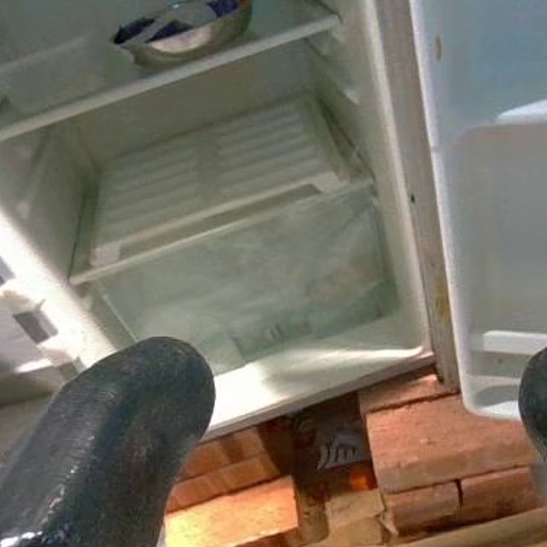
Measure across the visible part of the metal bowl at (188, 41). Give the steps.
Real span ≈ 12.4 cm
Edge pixels: (137, 61), (250, 19)
Apparent span = √((250 − 137)² + (61 − 19)²) = 121 px
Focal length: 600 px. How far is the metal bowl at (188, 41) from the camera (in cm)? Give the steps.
Depth = focal length × real span ÷ apparent span = 600 × 12.4 ÷ 121 = 61.5 cm
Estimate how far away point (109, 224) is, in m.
0.740
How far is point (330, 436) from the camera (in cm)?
104.9
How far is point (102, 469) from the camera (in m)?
0.065
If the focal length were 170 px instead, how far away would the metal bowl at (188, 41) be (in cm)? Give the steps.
Depth = focal length × real span ÷ apparent span = 170 × 12.4 ÷ 121 = 17.4 cm
